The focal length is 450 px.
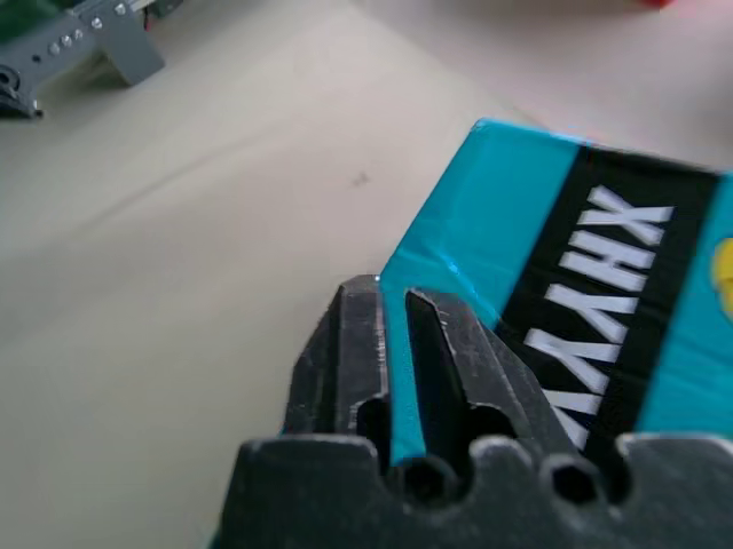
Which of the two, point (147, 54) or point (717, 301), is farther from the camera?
point (147, 54)

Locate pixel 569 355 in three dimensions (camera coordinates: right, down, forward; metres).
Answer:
(0.058, 0.023, 0.126)

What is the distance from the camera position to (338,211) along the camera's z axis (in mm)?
252

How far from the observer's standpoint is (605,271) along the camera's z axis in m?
0.14

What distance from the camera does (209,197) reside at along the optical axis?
0.28m

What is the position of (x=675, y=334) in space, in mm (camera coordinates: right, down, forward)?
(87, 17, 124)

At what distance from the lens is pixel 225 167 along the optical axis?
0.957 feet

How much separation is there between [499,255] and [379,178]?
126 mm

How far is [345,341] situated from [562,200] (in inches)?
4.36

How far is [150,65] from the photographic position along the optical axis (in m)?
0.36

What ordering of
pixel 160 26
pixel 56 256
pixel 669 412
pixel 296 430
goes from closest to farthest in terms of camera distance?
pixel 296 430 → pixel 669 412 → pixel 56 256 → pixel 160 26

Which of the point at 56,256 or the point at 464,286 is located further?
the point at 56,256

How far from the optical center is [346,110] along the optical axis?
0.29 meters

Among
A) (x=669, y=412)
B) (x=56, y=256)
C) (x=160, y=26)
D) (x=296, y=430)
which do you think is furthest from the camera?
(x=160, y=26)

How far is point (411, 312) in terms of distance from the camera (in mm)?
95

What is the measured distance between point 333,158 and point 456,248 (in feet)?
0.48

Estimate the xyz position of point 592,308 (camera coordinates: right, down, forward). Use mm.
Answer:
(67, 10, 131)

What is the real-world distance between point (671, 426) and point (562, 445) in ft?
0.25

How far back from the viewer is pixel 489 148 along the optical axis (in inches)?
6.36

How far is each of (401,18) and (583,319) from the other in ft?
0.95

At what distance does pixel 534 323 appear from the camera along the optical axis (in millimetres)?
133

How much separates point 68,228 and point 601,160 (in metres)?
0.31

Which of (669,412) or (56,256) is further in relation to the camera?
(56,256)
